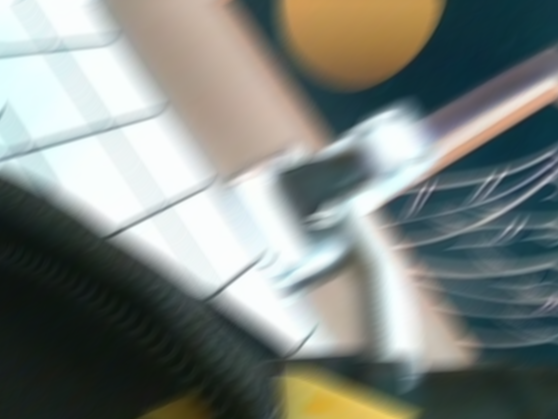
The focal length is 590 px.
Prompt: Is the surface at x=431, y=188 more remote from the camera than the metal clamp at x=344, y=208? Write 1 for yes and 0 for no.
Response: 1

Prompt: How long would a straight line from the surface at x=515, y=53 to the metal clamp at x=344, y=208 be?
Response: 47.0 centimetres.

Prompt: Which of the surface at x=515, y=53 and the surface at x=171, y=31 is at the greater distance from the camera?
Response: The surface at x=171, y=31.

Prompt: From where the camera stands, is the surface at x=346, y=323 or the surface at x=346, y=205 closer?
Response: The surface at x=346, y=205.

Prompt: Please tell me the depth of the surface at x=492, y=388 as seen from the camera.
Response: 15.6 centimetres.

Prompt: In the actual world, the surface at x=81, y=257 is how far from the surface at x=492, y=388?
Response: 12.4 centimetres.

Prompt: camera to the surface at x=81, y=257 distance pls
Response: 7.2 centimetres.

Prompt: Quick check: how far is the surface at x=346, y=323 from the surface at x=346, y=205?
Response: 58.8 centimetres.

